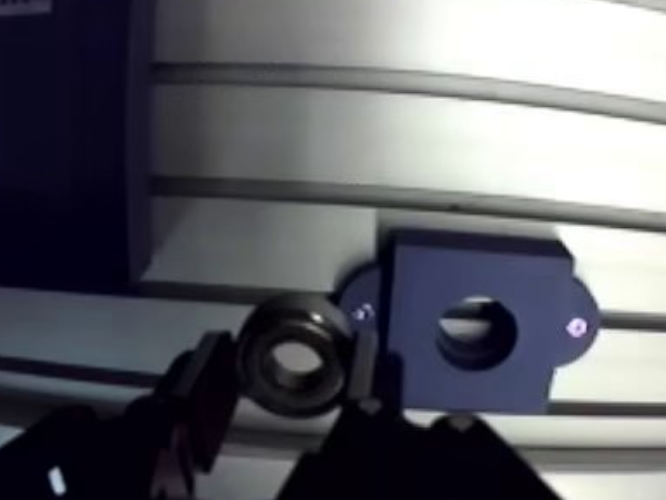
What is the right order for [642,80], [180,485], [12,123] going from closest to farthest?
[180,485], [642,80], [12,123]

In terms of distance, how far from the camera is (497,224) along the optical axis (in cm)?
28.0

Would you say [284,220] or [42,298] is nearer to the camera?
[284,220]

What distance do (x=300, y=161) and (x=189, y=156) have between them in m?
0.049

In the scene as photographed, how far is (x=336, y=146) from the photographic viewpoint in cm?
27.6

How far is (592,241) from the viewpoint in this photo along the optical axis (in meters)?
0.280

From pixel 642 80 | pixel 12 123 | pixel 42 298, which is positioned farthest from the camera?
pixel 42 298

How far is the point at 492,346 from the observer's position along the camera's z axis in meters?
0.284

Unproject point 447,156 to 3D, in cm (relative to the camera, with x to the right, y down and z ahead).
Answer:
(4.7, -3.9, 27.3)

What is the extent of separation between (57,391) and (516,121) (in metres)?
0.266

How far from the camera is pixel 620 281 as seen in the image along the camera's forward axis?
28.4cm

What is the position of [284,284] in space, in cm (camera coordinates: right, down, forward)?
(-2.2, 1.5, 29.8)

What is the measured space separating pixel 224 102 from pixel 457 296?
12.7cm

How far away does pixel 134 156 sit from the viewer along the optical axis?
0.261 metres

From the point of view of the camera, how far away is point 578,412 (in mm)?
311

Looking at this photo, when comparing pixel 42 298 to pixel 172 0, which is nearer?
pixel 172 0

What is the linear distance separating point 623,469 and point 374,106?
222 millimetres

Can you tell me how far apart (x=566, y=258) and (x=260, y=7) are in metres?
0.162

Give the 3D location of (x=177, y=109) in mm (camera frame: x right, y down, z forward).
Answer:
(-68, -60, 276)

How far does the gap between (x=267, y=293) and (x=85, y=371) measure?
0.111m

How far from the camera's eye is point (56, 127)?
27.6 cm

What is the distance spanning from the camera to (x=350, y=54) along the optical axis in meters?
0.263

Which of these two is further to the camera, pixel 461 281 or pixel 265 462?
pixel 265 462
